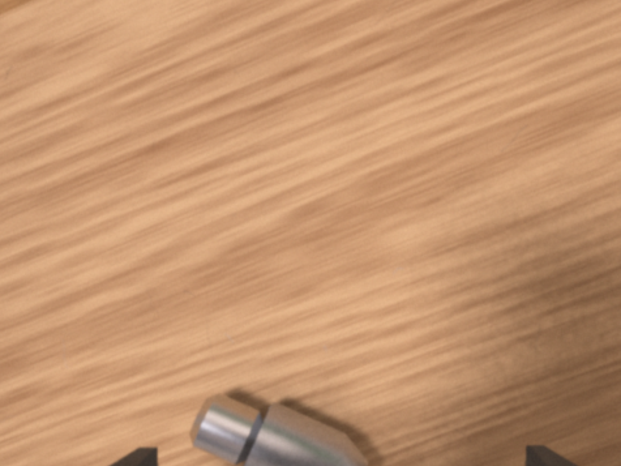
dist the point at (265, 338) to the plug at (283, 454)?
2.8 cm.
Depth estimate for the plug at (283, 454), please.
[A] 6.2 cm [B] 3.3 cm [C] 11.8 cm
[C] 11.8 cm
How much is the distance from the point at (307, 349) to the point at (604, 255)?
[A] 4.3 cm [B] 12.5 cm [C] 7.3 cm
[C] 7.3 cm
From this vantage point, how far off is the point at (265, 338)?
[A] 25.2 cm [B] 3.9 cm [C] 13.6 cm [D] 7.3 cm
[C] 13.6 cm
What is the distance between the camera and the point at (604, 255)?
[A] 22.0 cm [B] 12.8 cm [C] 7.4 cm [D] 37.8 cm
[B] 12.8 cm
